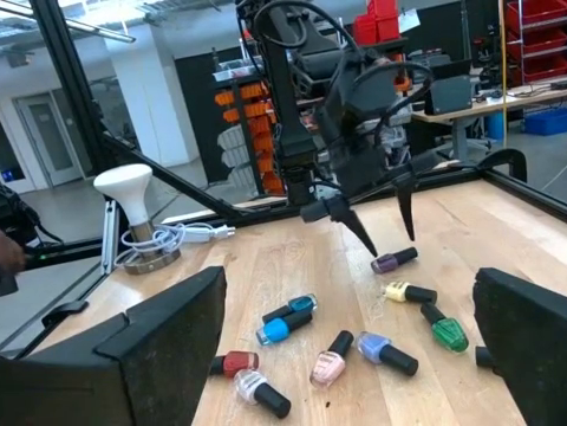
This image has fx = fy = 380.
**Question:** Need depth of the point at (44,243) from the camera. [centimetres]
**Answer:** 85 cm

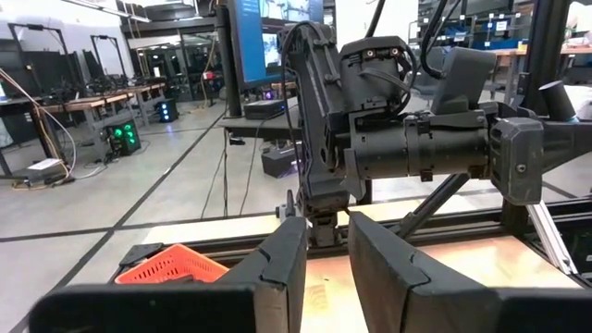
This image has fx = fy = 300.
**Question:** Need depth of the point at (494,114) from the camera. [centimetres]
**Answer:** 25 cm

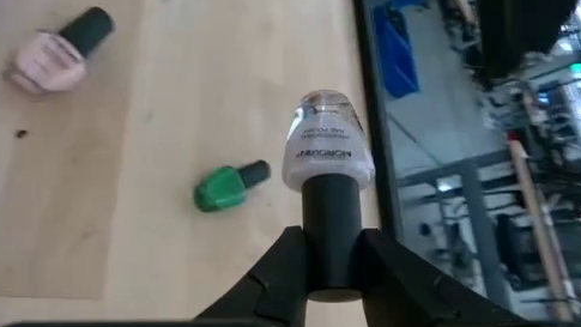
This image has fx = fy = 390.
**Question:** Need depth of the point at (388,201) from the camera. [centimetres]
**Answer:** 43 cm

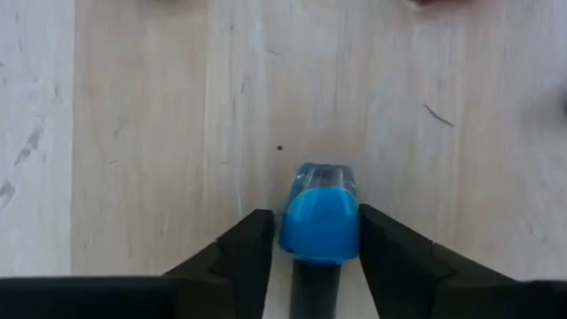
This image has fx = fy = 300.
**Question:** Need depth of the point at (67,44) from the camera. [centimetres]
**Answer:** 9 cm

